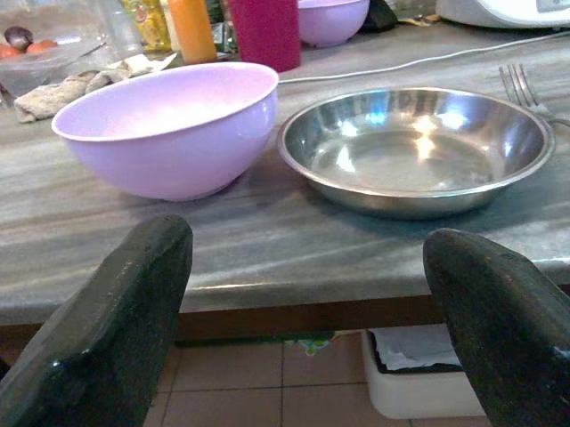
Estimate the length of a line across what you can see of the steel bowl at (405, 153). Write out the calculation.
Physical size: about 14.6 cm
Opposite edges: (280, 153), (551, 153)
Size in the image = 551 - 280 = 271 px
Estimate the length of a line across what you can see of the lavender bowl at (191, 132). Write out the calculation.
Physical size: about 12.0 cm
Opposite edges: (77, 157), (276, 114)
Size in the image = sqrt((276 - 77)^2 + (157 - 114)^2) = 204 px
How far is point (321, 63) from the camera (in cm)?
50.4
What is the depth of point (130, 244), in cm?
7.6
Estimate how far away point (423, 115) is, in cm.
27.2
